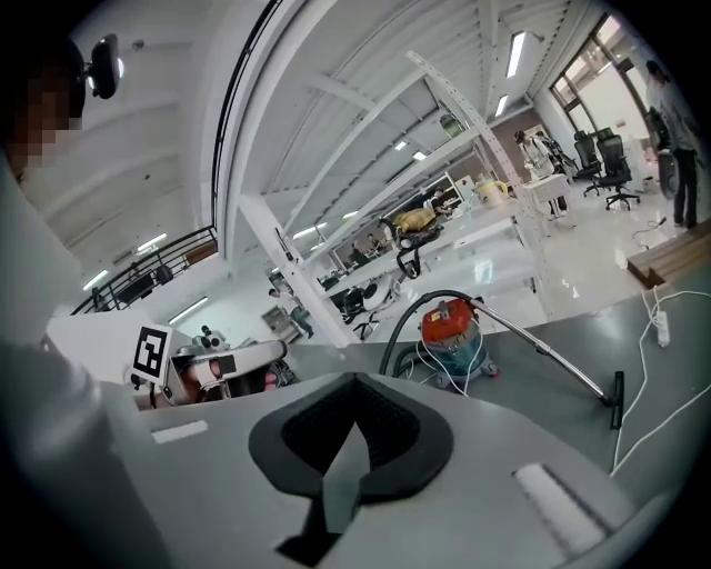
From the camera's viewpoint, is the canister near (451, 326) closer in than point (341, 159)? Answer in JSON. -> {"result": true}
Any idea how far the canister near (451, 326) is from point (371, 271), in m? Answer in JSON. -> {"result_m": 0.79}
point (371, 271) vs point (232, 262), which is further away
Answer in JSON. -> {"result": "point (232, 262)"}
